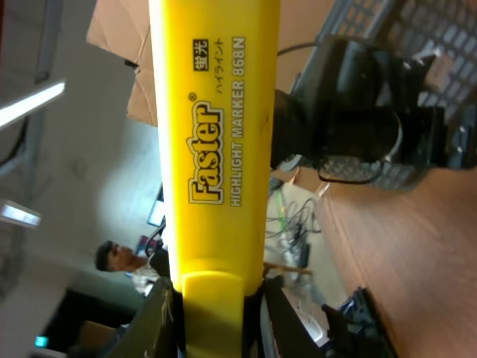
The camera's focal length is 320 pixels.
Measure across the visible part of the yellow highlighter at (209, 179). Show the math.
True size ≈ 2.3 cm
Edge pixels: (163, 179), (267, 179)
Size in the image = 267 - 163 = 104 px
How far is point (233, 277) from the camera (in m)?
0.079
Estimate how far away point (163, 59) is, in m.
0.063
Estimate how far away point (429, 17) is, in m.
0.560
